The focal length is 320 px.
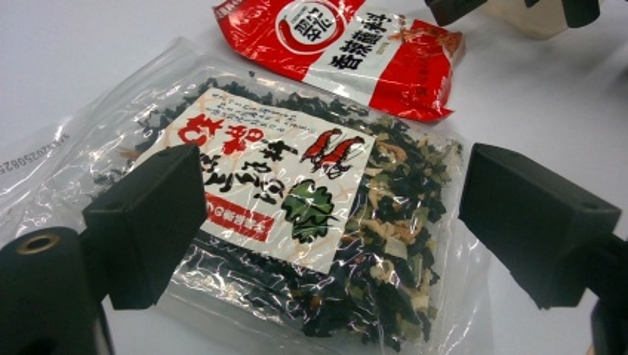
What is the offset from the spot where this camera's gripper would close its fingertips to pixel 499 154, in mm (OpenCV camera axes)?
(46, -2, -20)

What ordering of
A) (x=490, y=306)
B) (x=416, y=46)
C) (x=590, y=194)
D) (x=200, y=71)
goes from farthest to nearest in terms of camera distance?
(x=416, y=46) → (x=200, y=71) → (x=490, y=306) → (x=590, y=194)

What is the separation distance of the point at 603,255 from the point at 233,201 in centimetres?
14.5

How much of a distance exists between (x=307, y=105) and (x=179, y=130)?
0.284ft

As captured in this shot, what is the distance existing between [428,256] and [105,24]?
0.33 m

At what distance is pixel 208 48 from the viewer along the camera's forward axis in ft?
0.92

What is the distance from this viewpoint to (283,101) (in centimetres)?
23.1

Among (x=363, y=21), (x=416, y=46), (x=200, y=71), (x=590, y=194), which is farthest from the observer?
(x=363, y=21)

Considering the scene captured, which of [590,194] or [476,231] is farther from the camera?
[476,231]

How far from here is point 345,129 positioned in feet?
0.69

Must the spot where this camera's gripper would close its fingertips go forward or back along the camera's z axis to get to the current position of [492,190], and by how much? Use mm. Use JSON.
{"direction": "back", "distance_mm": 22}

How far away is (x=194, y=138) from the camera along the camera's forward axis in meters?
0.19

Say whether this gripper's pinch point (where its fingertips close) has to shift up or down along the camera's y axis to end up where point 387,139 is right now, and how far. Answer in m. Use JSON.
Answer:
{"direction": "up", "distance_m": 0.020}

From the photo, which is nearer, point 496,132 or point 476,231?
point 476,231

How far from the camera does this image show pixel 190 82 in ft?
0.78

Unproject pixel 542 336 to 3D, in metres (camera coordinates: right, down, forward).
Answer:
(0.119, 0.083, 0.166)

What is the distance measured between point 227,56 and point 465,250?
0.24 meters

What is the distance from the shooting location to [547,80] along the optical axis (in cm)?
31.3

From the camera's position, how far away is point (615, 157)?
0.26m

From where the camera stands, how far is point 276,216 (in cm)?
16.5

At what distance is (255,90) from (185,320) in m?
0.16

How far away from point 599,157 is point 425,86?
0.15 meters

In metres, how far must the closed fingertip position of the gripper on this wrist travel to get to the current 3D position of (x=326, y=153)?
0.09

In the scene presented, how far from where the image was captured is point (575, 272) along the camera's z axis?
0.223 ft

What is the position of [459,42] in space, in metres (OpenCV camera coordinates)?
(0.138, -0.129, 0.303)

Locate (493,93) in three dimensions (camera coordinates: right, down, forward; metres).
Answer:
(0.163, -0.076, 0.289)

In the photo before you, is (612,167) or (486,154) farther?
(612,167)
